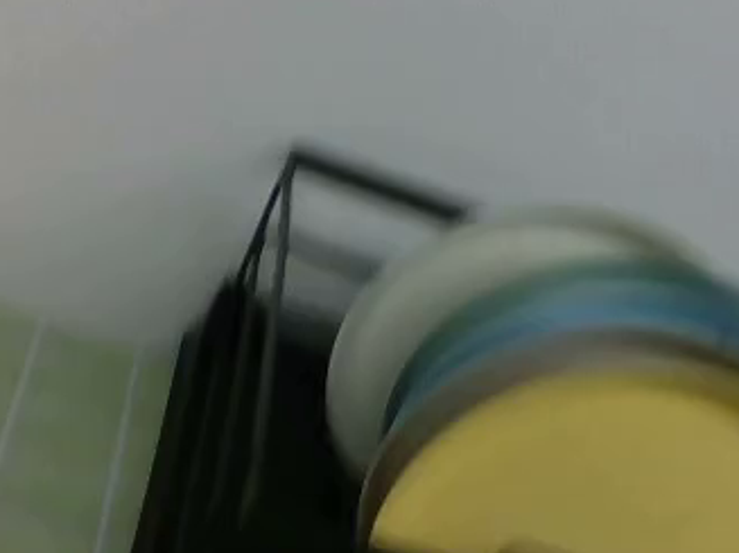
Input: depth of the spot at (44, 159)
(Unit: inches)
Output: 23.7 inches
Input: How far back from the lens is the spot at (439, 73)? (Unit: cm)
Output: 58.9 centimetres
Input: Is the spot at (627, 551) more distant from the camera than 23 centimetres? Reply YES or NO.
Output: YES
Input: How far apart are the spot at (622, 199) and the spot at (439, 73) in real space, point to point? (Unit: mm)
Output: 108 millimetres
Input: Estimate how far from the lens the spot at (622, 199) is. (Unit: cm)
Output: 62.9 centimetres
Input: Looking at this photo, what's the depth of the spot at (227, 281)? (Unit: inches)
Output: 25.1 inches
